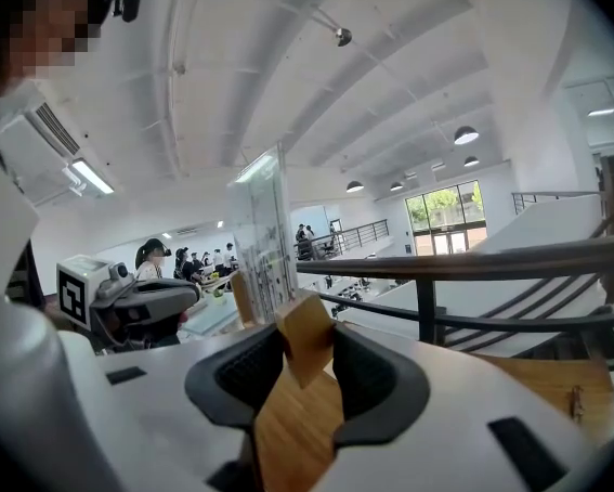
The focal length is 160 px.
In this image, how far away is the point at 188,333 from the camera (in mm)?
986

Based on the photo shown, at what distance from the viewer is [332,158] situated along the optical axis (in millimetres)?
4824

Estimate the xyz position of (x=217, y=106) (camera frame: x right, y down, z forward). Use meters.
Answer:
(-1.492, -2.260, 1.989)

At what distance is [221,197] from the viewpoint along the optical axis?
12.937ft

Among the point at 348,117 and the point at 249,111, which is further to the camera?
the point at 348,117

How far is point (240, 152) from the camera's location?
11.246 ft

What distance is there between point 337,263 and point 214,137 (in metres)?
3.582

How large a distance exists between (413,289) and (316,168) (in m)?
4.726

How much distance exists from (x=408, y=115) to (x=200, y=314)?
5.496 m

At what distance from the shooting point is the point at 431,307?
460mm

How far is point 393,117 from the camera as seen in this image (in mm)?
3014

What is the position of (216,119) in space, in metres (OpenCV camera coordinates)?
(-1.641, -2.230, 2.261)

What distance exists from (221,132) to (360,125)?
334.5 centimetres

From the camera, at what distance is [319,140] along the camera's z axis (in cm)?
404.0

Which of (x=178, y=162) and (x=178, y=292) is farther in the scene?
(x=178, y=162)

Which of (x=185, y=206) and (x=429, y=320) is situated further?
(x=185, y=206)

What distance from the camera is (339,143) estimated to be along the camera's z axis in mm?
4186

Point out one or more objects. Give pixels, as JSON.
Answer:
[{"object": "wooden block", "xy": [303, 336]}, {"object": "clear sheet", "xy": [260, 230]}]
